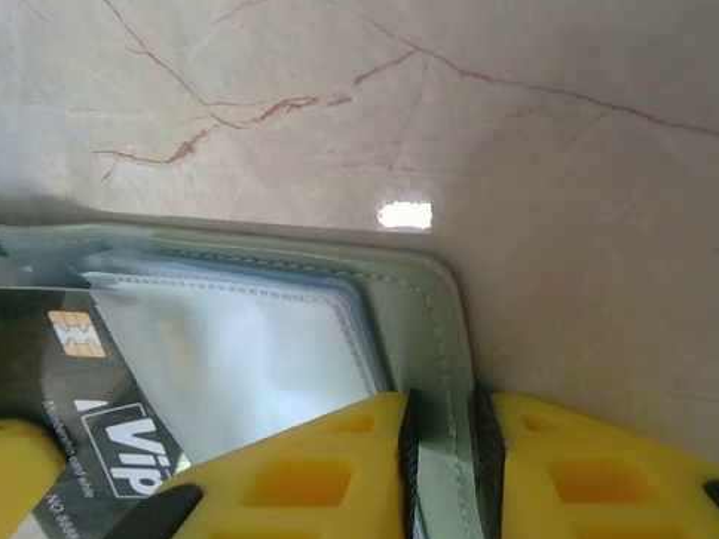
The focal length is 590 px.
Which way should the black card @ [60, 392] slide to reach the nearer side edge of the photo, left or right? left
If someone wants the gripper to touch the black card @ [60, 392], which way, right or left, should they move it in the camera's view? left
